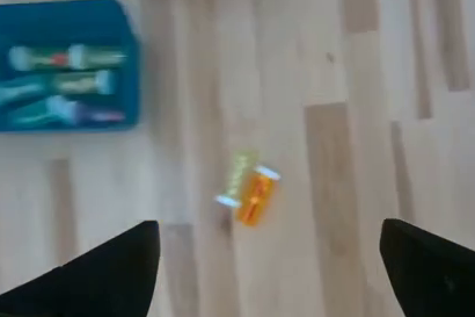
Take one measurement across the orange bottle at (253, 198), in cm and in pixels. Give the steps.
True size ≈ 6.5 cm
Opposite edges: (243, 223), (268, 168)
Apparent size = sqrt((268 - 243)^2 + (223 - 168)^2) = 60 px
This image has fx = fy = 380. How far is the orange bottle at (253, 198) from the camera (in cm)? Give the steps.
Distance = focal length * true size / apparent size = 380 * 6.5 / 60 = 41.2 cm
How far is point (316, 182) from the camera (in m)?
0.40
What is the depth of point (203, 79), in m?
0.41
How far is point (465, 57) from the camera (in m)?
0.40
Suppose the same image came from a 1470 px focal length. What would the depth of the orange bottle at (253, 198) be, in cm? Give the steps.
Distance = focal length * true size / apparent size = 1470 * 6.5 / 60 = 159.2 cm
